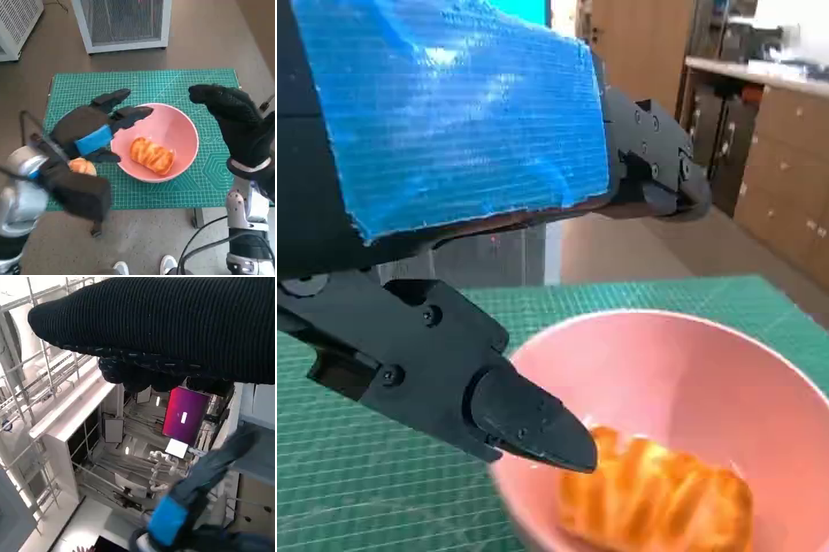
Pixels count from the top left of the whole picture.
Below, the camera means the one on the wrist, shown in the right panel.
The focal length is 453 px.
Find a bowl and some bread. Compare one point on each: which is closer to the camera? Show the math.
Bowl: pixel (737, 385), depth ≈ 31.4 cm
Bread: pixel (657, 499), depth ≈ 22.3 cm
Depths: 22.3 < 31.4
Answer: bread
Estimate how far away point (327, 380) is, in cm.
7.6
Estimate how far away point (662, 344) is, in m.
0.334
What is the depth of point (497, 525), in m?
0.270
